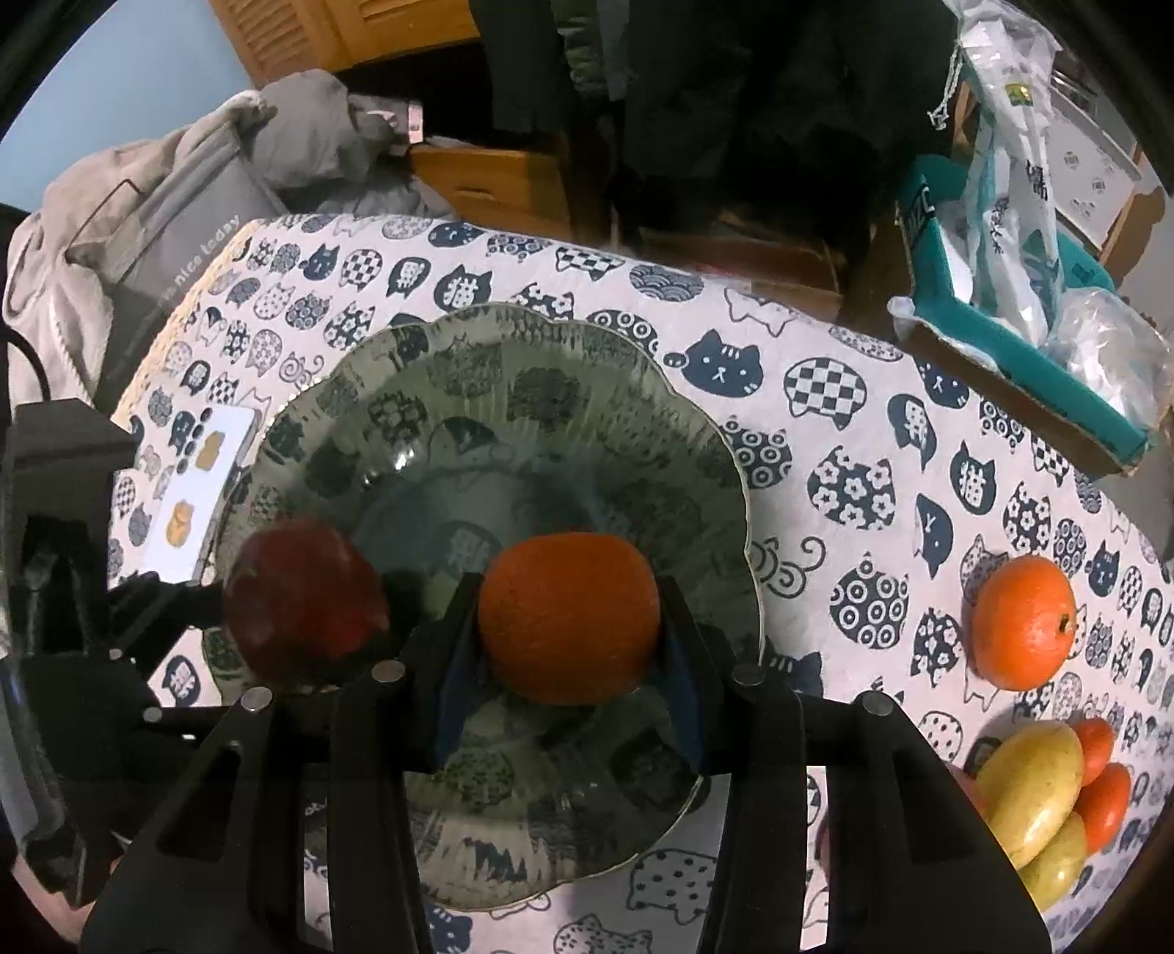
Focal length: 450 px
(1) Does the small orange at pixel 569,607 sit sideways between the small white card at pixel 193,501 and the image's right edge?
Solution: Yes.
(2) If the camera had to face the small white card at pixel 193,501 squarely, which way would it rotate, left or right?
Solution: Left.
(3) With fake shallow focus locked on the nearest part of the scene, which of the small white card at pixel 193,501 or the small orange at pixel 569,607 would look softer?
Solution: The small white card.
